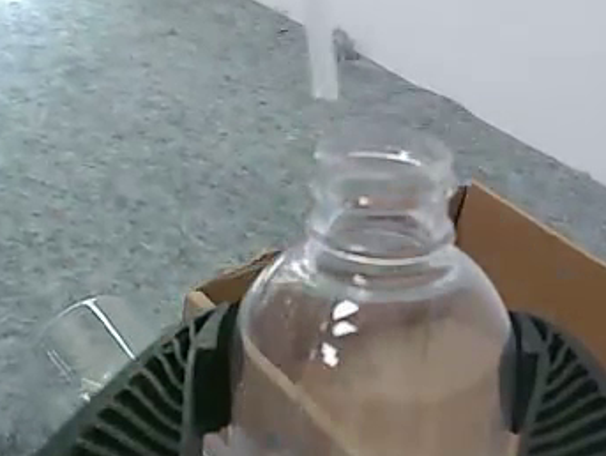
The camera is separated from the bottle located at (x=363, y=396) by 11 cm.
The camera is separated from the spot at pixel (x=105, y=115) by 46 cm.
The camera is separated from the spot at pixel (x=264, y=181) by 43 cm.
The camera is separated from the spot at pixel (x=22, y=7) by 57 cm.
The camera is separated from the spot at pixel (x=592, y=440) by 9 cm.
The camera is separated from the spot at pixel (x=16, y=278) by 34 cm.
